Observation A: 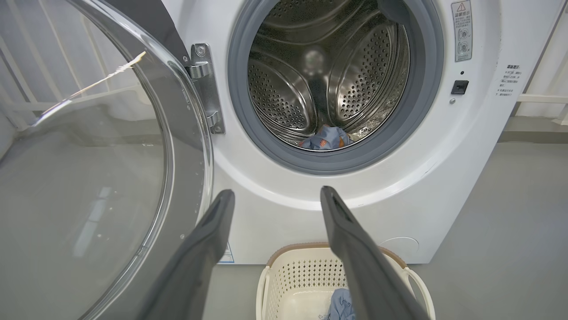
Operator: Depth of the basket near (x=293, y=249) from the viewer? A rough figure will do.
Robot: 48 cm
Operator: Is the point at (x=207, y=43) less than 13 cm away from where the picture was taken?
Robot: Nope
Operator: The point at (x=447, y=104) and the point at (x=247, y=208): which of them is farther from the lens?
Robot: The point at (x=247, y=208)
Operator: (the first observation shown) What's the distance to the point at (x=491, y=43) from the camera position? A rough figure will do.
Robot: 30 cm
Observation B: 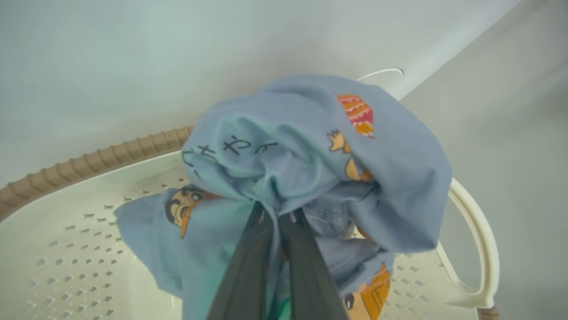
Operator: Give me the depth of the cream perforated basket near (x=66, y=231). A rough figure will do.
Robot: 15 cm
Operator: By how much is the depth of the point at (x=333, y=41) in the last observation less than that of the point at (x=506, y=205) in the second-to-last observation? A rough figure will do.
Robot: 60 cm
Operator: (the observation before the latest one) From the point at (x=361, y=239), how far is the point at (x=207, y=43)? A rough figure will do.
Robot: 35 cm
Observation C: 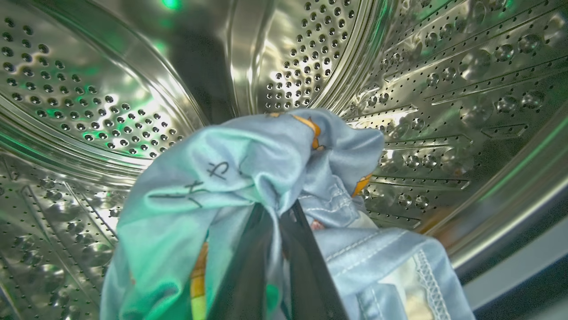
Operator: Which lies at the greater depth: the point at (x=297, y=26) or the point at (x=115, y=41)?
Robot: The point at (x=297, y=26)
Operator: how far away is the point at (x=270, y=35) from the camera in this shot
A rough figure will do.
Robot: 27 cm
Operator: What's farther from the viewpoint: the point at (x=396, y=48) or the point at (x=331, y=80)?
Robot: The point at (x=331, y=80)
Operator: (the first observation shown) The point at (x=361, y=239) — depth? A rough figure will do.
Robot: 7 cm
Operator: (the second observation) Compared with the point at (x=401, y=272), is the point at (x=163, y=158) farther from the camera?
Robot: Nope
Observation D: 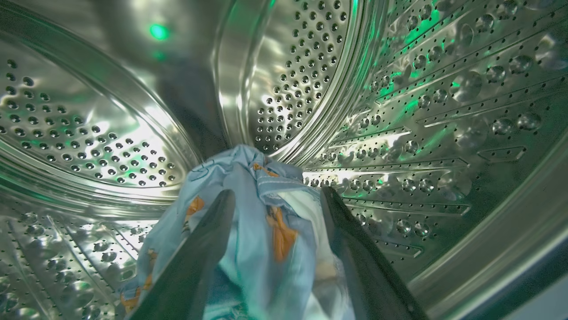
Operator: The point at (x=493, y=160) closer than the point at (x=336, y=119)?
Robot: Yep
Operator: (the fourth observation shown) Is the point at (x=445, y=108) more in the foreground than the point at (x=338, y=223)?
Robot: Nope
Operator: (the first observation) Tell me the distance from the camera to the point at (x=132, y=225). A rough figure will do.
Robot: 26 cm
